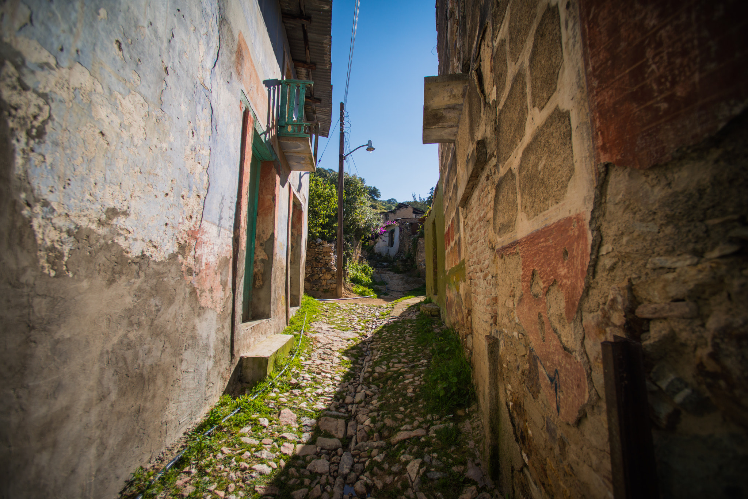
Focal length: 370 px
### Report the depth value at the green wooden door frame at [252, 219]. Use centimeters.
I'd estimate 441.6 cm.

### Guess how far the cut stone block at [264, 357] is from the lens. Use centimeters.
346.3 cm or so.

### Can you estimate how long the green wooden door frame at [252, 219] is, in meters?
Somewhere around 2.288 m.

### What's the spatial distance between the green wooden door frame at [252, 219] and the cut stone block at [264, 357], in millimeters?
I'd say 1733 mm.

